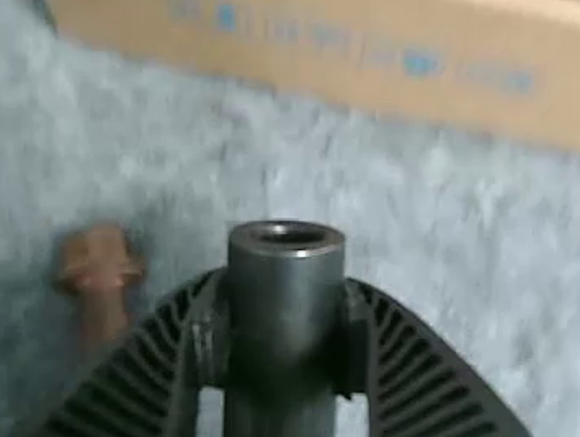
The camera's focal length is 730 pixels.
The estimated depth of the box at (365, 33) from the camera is 15.9 cm.
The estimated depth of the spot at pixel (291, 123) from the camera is 18.5 cm.
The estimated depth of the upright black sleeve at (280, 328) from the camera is 11.5 cm.
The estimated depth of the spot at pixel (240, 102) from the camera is 18.6 cm.
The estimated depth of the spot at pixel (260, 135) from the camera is 18.3 cm.
